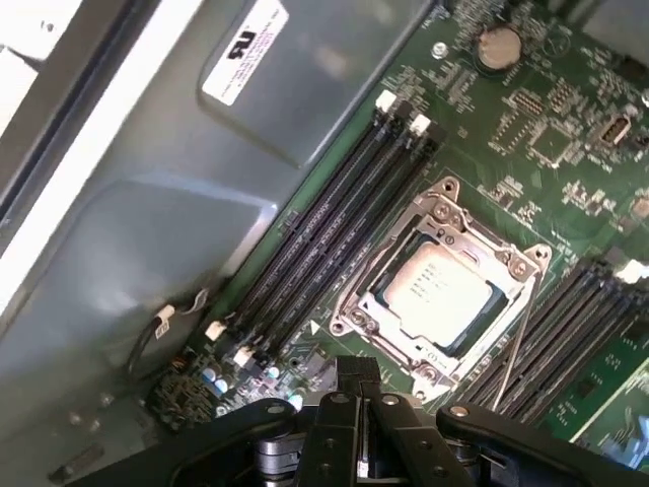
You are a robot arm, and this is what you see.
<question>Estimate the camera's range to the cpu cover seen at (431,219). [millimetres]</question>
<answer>198 mm</answer>
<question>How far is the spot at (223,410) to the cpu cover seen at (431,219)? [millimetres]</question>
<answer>158 mm</answer>
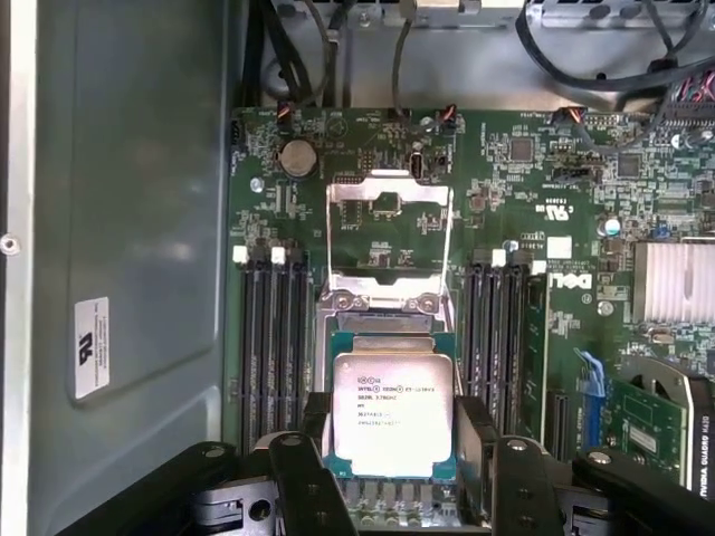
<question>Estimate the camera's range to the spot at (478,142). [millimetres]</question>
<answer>242 mm</answer>
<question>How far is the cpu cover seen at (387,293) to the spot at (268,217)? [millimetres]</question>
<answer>79 mm</answer>
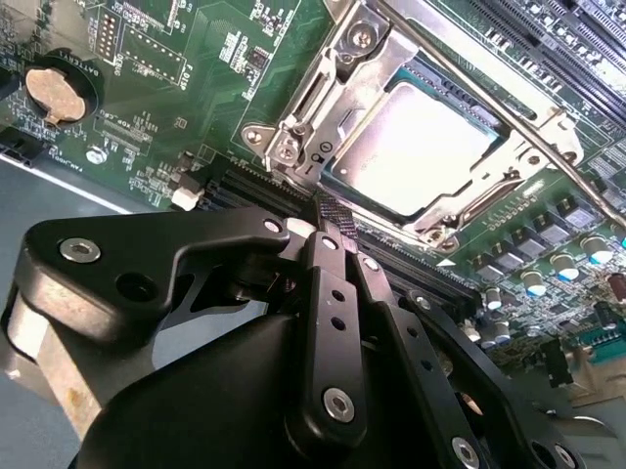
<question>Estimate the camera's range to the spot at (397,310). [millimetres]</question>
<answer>101 mm</answer>
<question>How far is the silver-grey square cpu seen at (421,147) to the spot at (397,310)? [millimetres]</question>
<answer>57 mm</answer>
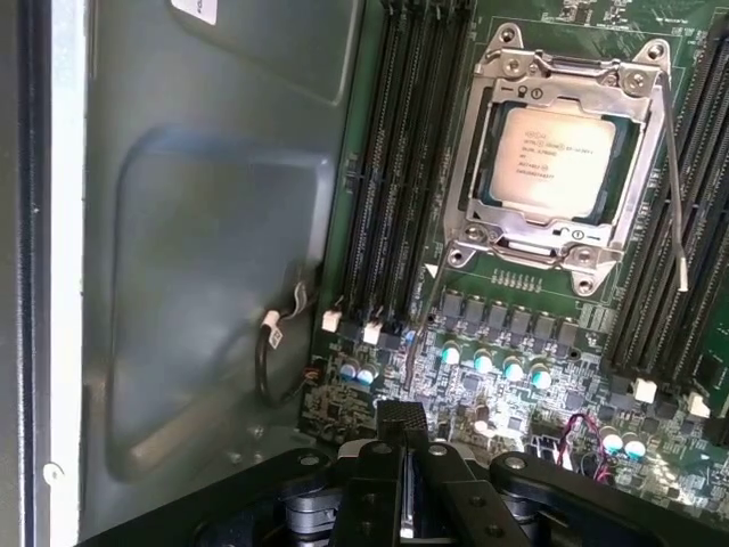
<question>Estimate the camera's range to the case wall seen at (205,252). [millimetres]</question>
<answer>133 mm</answer>
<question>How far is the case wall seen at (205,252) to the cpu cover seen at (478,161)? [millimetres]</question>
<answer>117 mm</answer>
